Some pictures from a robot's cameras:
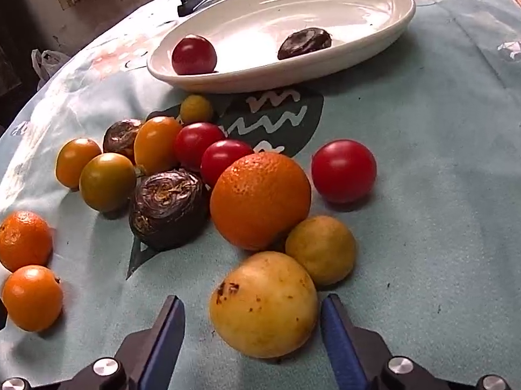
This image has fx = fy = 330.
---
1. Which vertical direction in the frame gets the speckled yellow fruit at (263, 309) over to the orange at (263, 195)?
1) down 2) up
2)
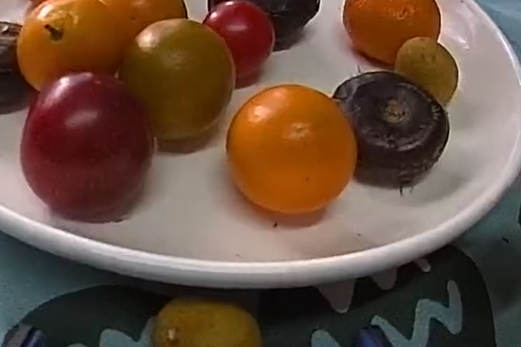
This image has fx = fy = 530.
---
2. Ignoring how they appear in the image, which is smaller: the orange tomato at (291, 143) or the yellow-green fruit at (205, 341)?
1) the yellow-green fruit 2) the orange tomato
1)
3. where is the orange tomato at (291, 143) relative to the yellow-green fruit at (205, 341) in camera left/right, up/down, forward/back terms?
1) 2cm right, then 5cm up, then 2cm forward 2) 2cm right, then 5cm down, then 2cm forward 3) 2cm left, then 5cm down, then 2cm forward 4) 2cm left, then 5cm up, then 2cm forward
1)
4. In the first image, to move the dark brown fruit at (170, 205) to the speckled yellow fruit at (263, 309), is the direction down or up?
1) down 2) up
1)
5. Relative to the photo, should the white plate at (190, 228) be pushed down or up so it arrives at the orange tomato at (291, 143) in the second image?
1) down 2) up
2)
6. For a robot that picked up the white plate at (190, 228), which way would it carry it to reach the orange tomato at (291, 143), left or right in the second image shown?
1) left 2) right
2)
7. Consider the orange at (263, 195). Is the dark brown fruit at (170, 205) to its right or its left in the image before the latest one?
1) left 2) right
1)
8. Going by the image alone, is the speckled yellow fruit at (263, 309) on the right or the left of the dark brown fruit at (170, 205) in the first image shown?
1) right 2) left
1)
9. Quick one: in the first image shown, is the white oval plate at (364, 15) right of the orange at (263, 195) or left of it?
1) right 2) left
1)
